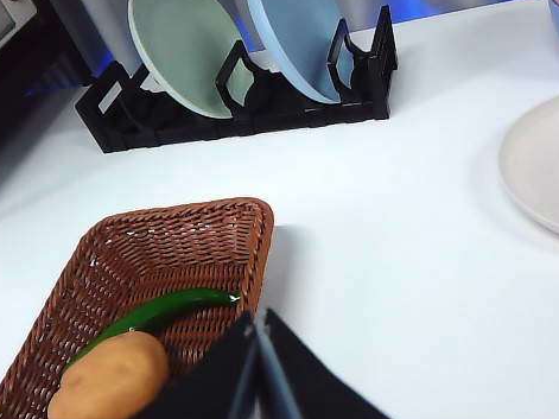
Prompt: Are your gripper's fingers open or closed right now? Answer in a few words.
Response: They look closed.

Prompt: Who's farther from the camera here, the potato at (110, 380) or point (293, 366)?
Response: potato at (110, 380)

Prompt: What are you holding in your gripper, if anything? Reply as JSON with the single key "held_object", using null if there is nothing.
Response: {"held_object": null}

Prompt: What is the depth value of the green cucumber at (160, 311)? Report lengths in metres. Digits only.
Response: 0.434

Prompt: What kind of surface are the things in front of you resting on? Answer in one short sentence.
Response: They are resting on a smooth white surface.

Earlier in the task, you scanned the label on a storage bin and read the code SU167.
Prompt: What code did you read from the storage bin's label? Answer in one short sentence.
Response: The code on the bin's label was SU167.

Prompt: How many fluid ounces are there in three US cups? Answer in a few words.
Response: 24 US fluid ounces

